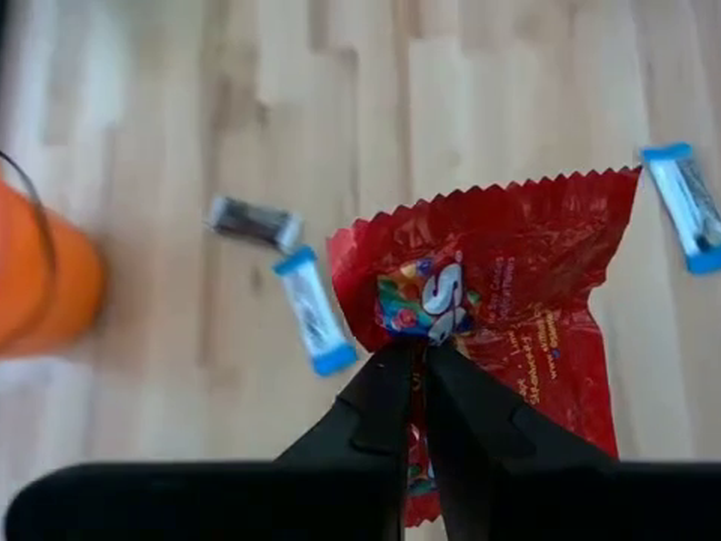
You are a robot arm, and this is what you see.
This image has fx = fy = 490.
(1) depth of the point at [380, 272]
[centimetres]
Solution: 9.7 centimetres
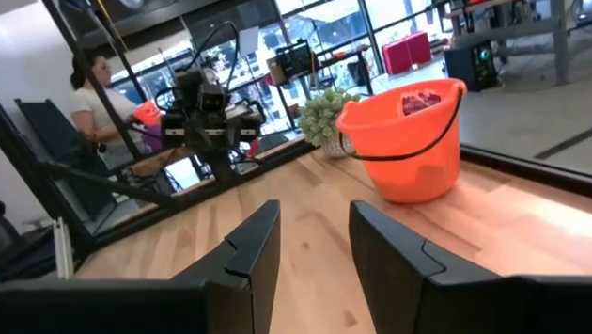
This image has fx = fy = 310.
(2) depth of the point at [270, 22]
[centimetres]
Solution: 372.0 centimetres
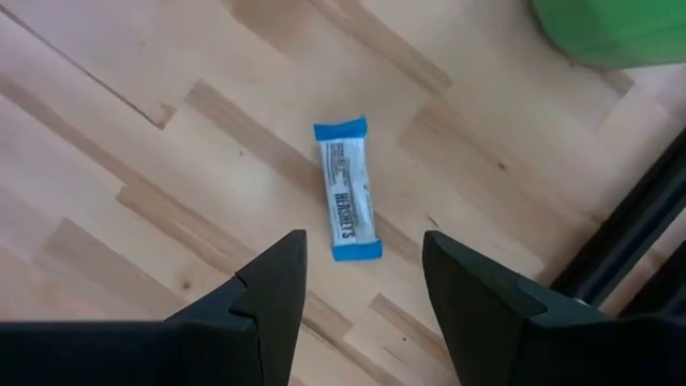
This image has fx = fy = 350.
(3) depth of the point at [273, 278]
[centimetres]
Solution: 7.4 centimetres
